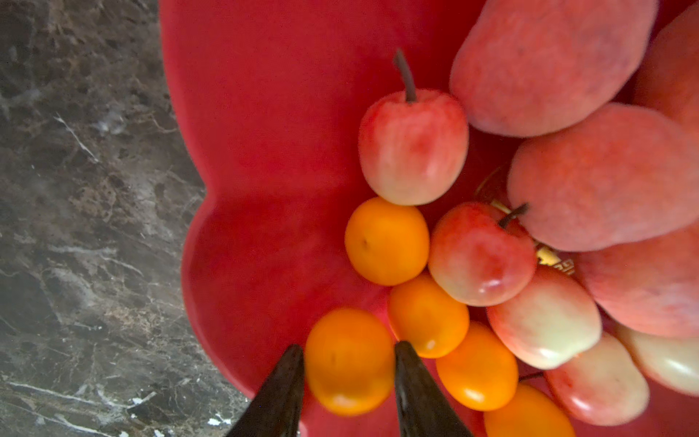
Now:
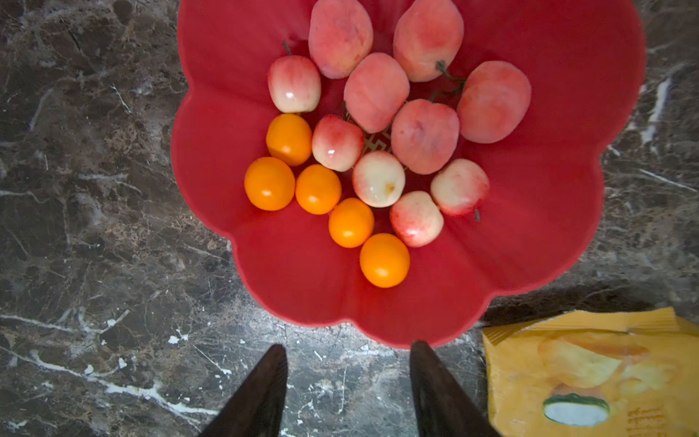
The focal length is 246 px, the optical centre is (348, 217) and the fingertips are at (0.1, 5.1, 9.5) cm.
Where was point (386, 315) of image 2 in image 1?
out of view
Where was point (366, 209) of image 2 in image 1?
[510, 361]
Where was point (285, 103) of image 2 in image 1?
[397, 189]
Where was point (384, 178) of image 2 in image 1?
[564, 333]
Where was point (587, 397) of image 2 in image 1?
out of view
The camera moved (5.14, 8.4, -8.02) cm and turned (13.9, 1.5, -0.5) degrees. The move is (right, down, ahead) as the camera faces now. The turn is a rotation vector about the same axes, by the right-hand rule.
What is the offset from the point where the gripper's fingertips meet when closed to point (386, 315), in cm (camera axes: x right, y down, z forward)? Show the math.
In image 1: out of view, so can't triangulate
Estimated depth ≈ 15.7 cm
Right of the camera ≈ 2.5 cm
Down from the camera ≈ 5.8 cm
From the fingertips = (right, down, depth) − fingertips = (2.5, 5.8, 15.7) − (0.1, 5.1, 9.5) = (2.4, 0.7, 6.2) cm
Would the fingertips close on that exact spot? no
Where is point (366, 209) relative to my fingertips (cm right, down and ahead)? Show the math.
In image 1: (510, 361)
Lens distortion: small
With the camera's turn undone = (510, 361) rotated by (-13.9, -1.5, 0.5) degrees = (531, 454)
Parallax in y = 454 − 209 = 245 px
Pixels from centre = 454 − 217 = 237 px
Depth = (focal length × move down − pixels from centre × move ahead) ÷ parallax = (246 × 8.4 − 237 × (-8.02)) ÷ 245 = (2066.4 − (-1900.74)) ÷ 245 = 3967.14 ÷ 245 = 16.2 cm
Right of the camera = (x − centre x) × depth ÷ focal length = (366 − 348) × 16.2 ÷ 246 = 1.2 cm
Down from the camera = (y − centre y) × depth ÷ focal length = (209 − 217) × 16.2 ÷ 246 = -0.5 cm
From the fingertips = (right, down, depth) − fingertips = (1.2, -0.5, 16.2) − (0.1, 5.1, 9.5) = (1.1, -5.6, 6.7) cm
Would the fingertips close on that exact spot? no
